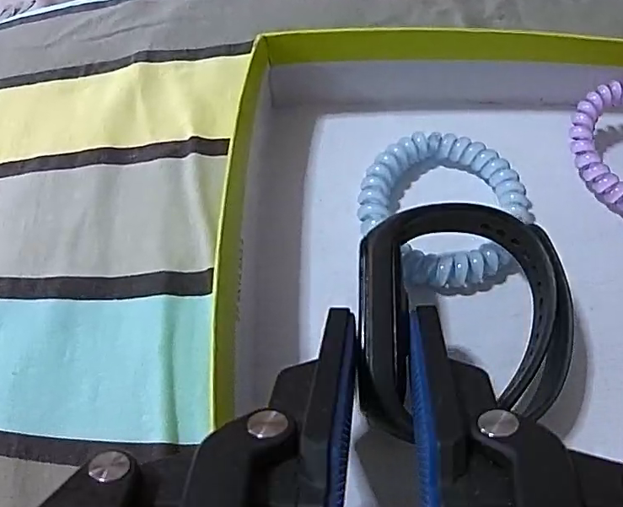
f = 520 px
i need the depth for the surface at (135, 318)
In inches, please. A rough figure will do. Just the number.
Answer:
6
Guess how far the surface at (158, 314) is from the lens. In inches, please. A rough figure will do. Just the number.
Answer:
6
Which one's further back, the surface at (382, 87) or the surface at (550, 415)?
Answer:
surface at (382, 87)
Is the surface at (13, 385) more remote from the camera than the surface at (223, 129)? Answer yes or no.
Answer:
No.
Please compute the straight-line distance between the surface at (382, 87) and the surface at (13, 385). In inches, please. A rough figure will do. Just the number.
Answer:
6
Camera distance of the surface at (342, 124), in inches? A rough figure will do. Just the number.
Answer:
7
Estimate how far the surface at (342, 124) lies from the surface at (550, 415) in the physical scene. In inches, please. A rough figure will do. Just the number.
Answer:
5
